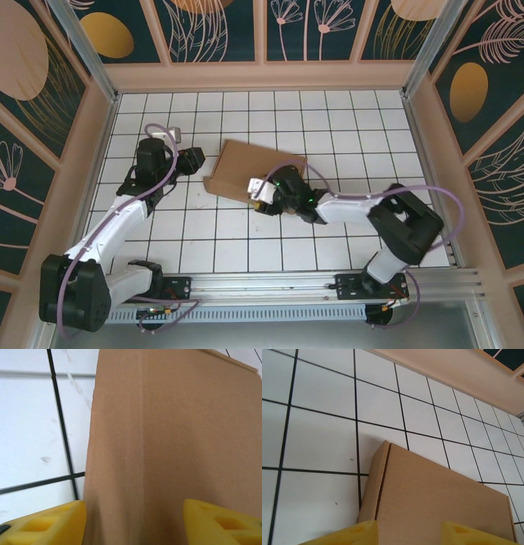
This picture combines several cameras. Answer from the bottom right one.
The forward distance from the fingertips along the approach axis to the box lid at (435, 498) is one hundred fifty-one millimetres.
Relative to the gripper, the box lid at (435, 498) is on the right.
